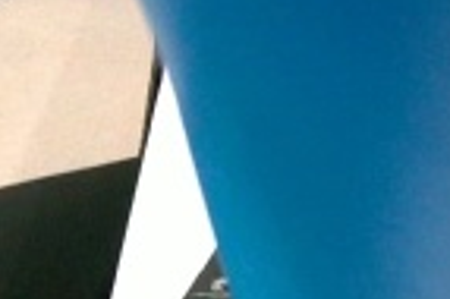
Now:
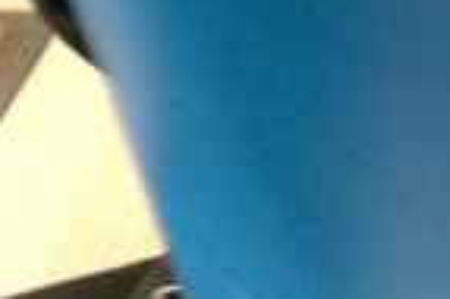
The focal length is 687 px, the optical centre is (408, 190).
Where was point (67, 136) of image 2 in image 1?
[34, 65]
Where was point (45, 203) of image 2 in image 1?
[12, 131]
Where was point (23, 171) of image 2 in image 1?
out of view
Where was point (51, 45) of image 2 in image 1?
out of view
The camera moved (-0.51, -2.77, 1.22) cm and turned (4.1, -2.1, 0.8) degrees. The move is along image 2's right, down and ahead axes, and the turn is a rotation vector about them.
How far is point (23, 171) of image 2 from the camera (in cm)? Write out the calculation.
Same point in image 1: out of view, so can't triangulate
Depth by eye: about 120.7 cm
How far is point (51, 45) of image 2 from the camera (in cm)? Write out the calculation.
Same point in image 1: out of view, so can't triangulate
Depth by eye: about 147.8 cm
